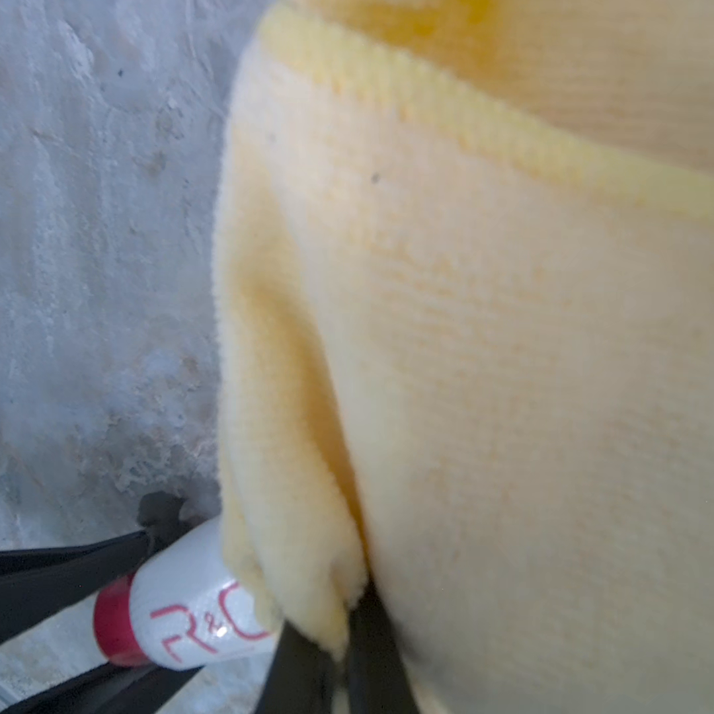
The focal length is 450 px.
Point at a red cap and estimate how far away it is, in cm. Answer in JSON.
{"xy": [113, 628], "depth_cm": 12.3}
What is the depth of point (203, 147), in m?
0.111
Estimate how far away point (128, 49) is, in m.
0.113
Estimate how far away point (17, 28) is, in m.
0.125
